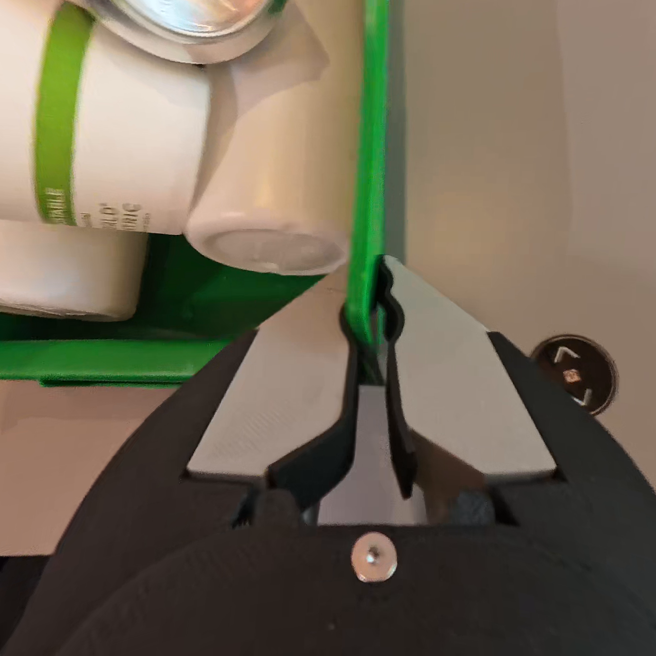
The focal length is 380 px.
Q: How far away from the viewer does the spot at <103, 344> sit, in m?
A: approx. 0.175m
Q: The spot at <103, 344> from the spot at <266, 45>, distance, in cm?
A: approx. 13.5cm
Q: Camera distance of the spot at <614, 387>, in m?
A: approx. 0.148m
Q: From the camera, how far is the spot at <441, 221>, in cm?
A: approx. 17.9cm
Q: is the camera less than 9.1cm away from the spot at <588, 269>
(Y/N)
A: N
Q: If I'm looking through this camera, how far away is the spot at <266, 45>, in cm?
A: approx. 12.8cm
